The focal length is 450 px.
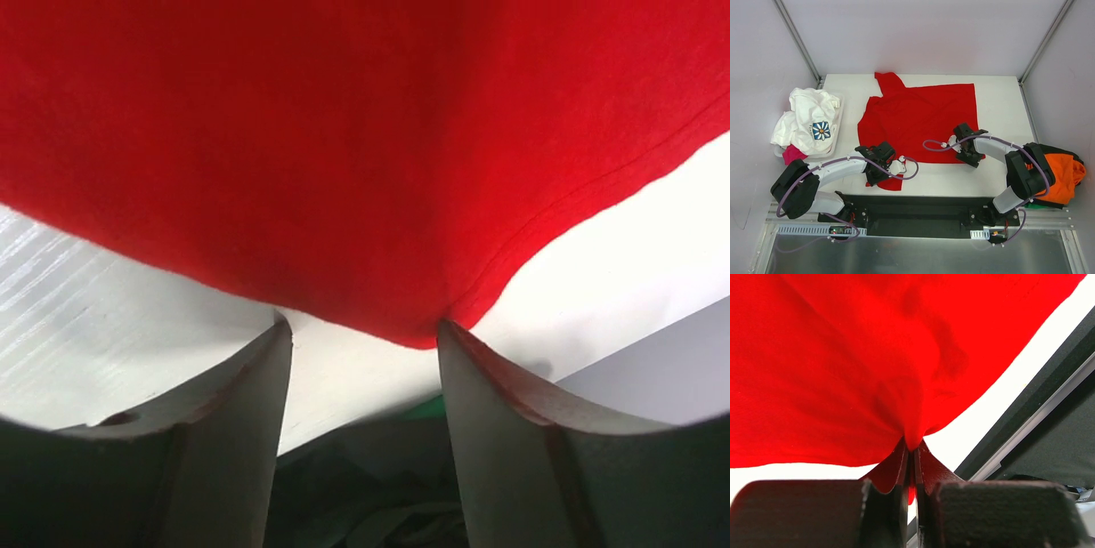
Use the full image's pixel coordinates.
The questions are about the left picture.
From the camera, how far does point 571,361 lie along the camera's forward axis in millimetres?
327

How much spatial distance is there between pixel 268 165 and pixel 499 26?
0.173 feet

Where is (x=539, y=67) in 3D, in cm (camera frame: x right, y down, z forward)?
(3.8, -4.7, 9.7)

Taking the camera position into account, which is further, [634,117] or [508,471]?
[634,117]

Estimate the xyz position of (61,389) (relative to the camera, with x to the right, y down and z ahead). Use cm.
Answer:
(-9.3, 3.3, 13.4)

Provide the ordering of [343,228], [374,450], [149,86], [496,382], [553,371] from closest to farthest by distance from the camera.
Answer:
[149,86] < [496,382] < [343,228] < [374,450] < [553,371]

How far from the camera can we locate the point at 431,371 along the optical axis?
0.788 ft

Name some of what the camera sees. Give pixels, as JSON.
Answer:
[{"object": "red hem", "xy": [433, 325]}]

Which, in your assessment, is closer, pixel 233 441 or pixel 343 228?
pixel 233 441

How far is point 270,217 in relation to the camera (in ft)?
0.33

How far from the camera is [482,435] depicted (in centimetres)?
9.4

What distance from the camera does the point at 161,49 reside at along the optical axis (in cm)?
6.7

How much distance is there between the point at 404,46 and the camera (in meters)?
0.08

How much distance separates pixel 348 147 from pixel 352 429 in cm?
20.6

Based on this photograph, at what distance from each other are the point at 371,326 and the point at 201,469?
0.09 metres

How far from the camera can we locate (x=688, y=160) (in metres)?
0.15

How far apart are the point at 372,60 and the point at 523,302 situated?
0.499 ft

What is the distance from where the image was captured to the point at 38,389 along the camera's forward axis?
131 millimetres
